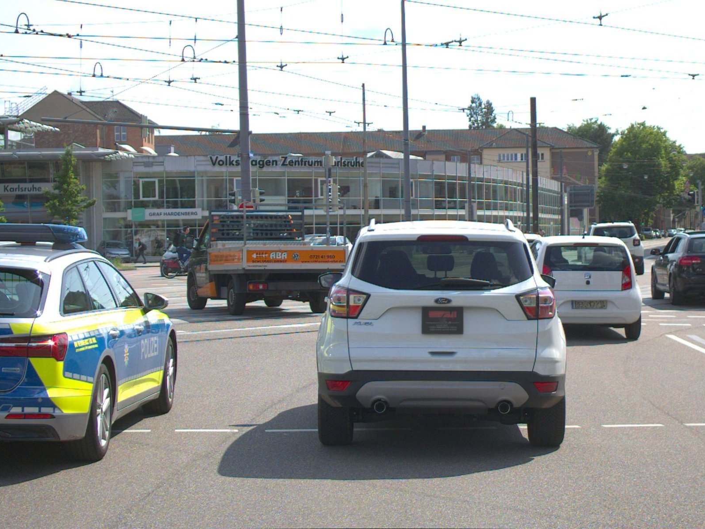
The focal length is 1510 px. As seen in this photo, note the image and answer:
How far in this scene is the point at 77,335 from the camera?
9.55m

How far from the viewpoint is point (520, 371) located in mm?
10097

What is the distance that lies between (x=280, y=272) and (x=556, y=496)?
18.1 metres

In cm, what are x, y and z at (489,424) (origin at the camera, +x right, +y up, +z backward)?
(97, -112, -1069)

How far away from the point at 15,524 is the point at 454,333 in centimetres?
335

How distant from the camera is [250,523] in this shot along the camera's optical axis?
8.12m

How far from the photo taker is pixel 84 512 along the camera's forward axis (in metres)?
8.47

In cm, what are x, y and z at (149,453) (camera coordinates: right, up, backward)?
(-145, -134, -1079)

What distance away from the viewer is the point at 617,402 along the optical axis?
1444 centimetres

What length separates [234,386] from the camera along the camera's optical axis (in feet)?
51.0

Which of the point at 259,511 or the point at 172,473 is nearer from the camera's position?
the point at 259,511

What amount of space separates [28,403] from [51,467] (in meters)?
0.56

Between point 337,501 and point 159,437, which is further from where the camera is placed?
point 159,437

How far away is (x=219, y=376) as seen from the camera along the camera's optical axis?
16664mm

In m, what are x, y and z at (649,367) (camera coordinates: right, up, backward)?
(3.53, -1.22, -17.89)

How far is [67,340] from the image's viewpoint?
31.2 ft

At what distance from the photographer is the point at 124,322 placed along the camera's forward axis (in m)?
10.9

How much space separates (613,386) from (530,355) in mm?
5938

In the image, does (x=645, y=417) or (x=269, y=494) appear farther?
(x=645, y=417)

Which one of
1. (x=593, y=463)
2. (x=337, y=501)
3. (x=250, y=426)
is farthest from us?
(x=250, y=426)

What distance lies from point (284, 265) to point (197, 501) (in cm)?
1800

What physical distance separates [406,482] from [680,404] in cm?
538

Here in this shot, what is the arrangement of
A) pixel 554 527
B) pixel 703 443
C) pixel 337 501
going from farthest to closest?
pixel 703 443, pixel 337 501, pixel 554 527
